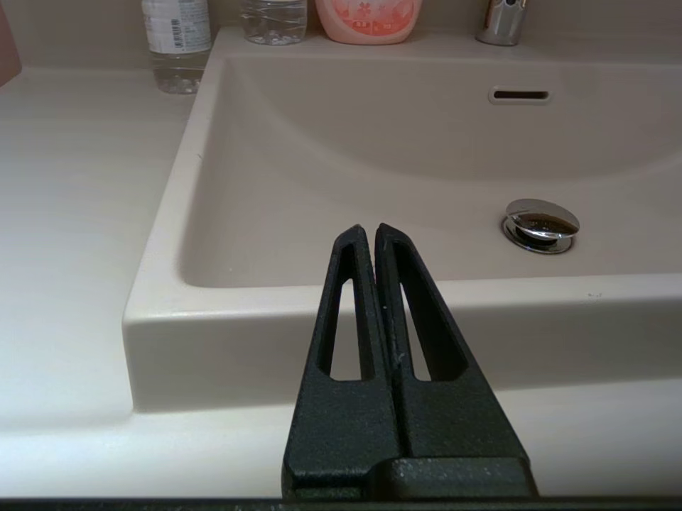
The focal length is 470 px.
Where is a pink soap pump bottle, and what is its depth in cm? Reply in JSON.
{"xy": [361, 22], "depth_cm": 44.4}
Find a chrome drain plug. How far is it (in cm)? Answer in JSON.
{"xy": [542, 226], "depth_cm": 41.2}
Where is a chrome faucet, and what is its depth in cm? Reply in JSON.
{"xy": [507, 23], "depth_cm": 47.6}
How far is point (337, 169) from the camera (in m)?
0.455
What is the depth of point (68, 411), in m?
0.195
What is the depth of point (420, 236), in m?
0.401
